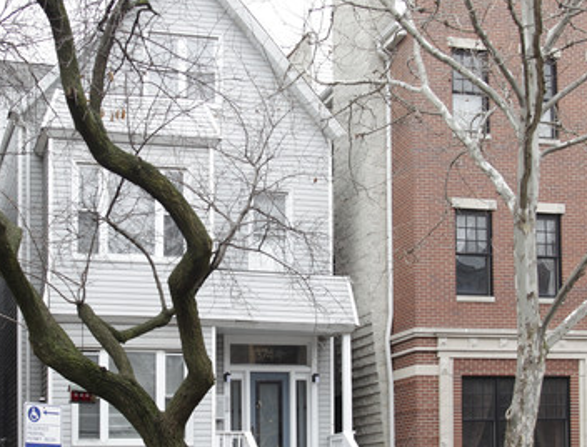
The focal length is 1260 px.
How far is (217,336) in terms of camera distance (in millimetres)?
23733

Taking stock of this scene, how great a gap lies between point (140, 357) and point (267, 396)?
308 centimetres

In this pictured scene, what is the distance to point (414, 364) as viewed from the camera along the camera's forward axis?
23.4 meters

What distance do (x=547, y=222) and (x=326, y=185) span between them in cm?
436

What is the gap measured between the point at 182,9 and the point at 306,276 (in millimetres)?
6183

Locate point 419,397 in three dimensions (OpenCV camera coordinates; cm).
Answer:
(229, 318, 2311)

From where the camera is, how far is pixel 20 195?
23496 mm

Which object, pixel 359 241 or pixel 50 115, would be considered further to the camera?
pixel 359 241

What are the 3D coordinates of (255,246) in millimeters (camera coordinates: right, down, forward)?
(-689, 413, 23087)

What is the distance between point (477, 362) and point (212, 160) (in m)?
6.20

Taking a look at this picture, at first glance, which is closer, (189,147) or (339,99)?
(189,147)

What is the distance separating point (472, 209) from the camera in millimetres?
24221

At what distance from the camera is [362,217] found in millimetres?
25732

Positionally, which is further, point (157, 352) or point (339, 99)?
point (339, 99)

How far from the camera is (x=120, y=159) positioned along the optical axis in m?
11.9

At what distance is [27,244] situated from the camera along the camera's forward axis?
23046mm

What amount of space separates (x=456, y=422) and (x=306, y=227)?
458cm

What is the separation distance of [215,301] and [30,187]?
4.38m

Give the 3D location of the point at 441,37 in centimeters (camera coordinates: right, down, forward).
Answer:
(278, -352, 2421)

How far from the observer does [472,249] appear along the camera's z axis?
24.1m

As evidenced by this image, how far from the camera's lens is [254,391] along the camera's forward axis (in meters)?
24.1
